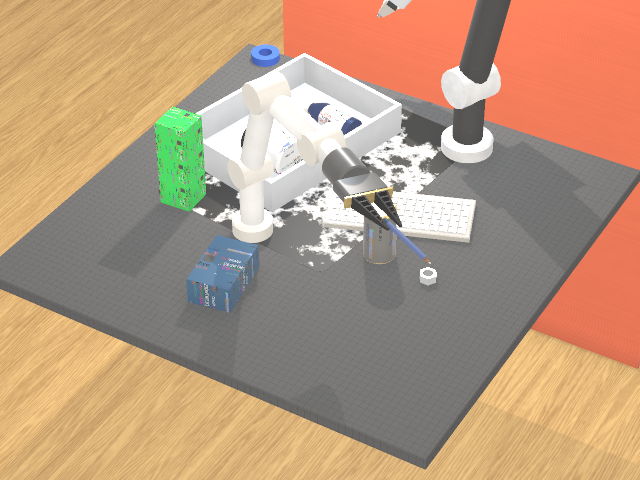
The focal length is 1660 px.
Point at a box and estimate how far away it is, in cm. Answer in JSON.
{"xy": [180, 158], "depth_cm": 338.5}
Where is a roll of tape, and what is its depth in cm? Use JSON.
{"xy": [263, 59], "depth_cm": 388.3}
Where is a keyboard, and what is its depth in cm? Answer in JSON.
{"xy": [414, 216], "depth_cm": 342.3}
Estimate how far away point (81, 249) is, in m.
3.37
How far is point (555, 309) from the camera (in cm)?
417.2
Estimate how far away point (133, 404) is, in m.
4.05
